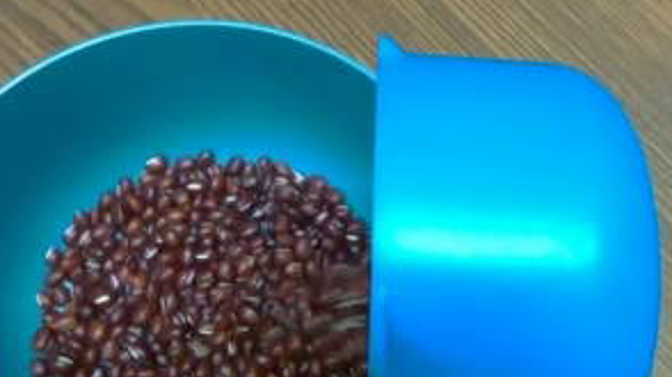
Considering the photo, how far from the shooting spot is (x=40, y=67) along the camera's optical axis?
22.3cm

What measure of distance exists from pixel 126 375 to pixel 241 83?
0.345 ft

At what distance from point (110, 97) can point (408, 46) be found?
6.00 inches

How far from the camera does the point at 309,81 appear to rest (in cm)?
24.4

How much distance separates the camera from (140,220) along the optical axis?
26.9 centimetres

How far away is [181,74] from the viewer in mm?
249

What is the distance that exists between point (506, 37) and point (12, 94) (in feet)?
0.736

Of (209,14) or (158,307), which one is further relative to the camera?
(209,14)

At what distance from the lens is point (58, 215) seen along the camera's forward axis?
0.264 meters

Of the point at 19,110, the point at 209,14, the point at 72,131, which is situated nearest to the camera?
the point at 19,110

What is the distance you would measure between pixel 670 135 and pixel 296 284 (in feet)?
0.658

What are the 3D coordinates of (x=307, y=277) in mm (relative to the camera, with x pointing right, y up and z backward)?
(-9, -31, -264)

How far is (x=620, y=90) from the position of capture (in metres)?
0.349

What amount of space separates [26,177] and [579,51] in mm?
251

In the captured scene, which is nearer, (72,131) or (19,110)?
(19,110)

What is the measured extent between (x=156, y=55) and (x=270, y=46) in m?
0.036

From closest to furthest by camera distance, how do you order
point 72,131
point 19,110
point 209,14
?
point 19,110 < point 72,131 < point 209,14

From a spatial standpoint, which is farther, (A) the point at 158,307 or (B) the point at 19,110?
(A) the point at 158,307

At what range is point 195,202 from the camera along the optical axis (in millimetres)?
272

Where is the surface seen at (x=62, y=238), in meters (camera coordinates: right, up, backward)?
(-0.094, -0.018, -0.266)

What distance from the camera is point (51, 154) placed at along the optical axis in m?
0.250

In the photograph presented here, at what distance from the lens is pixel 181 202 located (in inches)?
10.67

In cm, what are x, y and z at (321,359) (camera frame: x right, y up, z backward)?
(-0.4, -5.9, -25.5)
